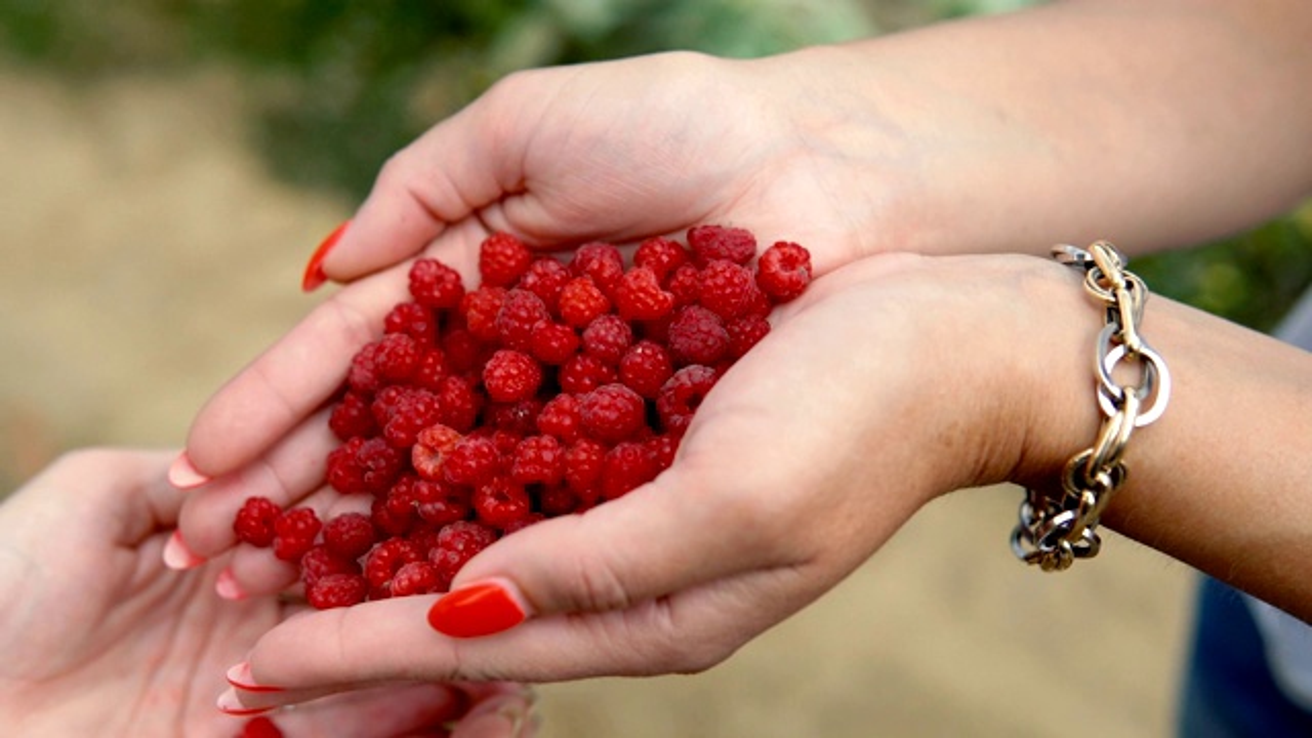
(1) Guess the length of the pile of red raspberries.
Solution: ~11.3 cm
